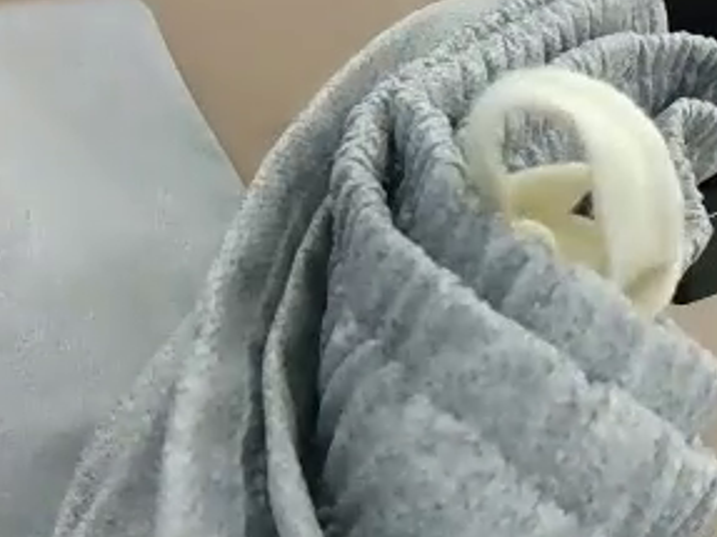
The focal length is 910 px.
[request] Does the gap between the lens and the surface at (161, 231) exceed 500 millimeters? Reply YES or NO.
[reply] NO
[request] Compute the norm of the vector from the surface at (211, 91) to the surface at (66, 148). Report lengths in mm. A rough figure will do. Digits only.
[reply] 97
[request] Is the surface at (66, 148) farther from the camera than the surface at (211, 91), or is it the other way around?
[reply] surface at (211, 91)
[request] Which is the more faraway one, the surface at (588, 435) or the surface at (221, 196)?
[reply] surface at (221, 196)
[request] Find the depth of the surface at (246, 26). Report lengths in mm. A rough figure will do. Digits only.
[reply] 475
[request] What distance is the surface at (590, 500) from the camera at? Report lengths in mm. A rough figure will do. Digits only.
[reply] 90
